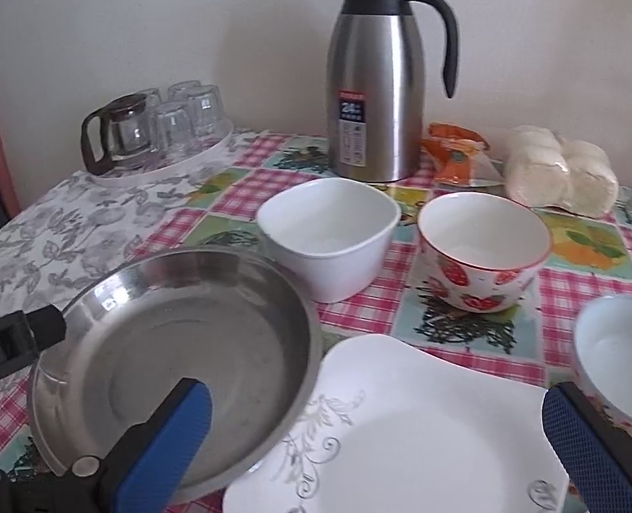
Depth of pixel (x=302, y=112) from the viewer? Round it. Answer: That's 26 in.
Give me the depth of pixel (x=455, y=43). Round it. Answer: Pixel (x=455, y=43) sits about 15 in away.
How far off is pixel (x=625, y=250) from pixel (x=603, y=483)? Round it. Answer: Just about 16 in.
Pixel (x=200, y=66) vs pixel (x=603, y=483): how much deeper into the scene is the first? Round it. Answer: That's about 25 in.
Judging by depth only, is pixel (x=625, y=250) nearer to the viewer than pixel (x=292, y=133)? Answer: Yes.
Distance from pixel (x=326, y=189) to pixel (x=292, y=133)? Round it. Answer: Approximately 14 in.
